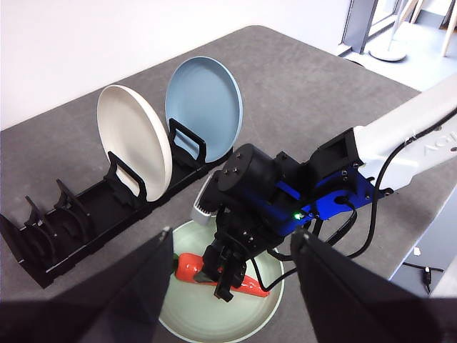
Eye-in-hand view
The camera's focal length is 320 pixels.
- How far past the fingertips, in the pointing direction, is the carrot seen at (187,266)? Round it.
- roughly 0.29 metres
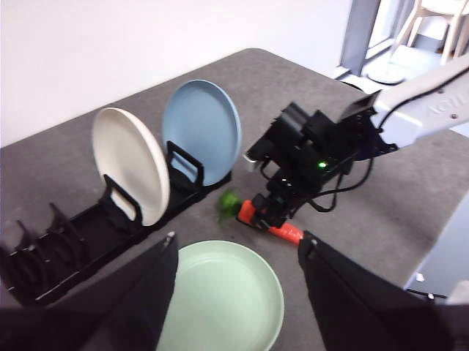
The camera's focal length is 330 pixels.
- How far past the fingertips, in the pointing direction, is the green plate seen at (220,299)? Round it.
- roughly 0.29 metres
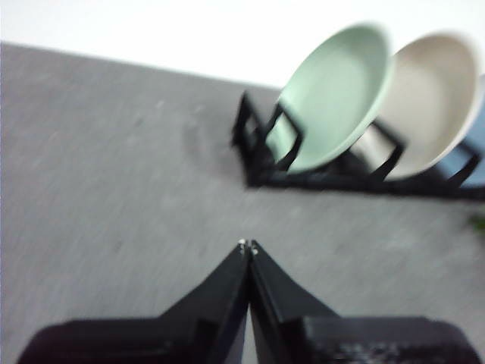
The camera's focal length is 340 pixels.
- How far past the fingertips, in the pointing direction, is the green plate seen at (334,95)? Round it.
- roughly 0.36 metres
